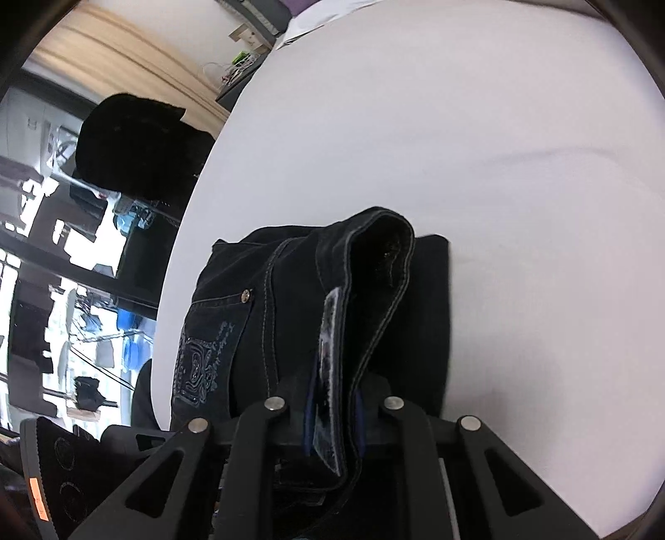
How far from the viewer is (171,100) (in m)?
1.127

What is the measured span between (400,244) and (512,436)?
0.449ft

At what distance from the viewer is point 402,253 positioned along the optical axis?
0.434ft

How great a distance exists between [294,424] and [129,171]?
4.869ft

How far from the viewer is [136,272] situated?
1.231 metres

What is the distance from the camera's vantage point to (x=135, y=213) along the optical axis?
49.82 inches

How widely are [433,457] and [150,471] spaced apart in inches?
3.23

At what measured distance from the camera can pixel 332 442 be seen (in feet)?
0.291

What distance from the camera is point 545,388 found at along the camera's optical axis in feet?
0.354

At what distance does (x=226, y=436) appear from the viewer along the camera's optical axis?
0.227ft

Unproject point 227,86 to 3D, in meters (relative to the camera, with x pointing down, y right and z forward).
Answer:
(-1.454, -0.773, 1.327)

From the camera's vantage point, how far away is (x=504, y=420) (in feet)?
0.374

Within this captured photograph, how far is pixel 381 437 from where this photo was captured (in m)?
0.072

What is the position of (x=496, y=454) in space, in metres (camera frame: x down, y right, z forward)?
(0.054, 0.052, 0.057)

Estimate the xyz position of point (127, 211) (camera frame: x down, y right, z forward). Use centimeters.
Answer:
(-51.3, -141.0, 128.7)
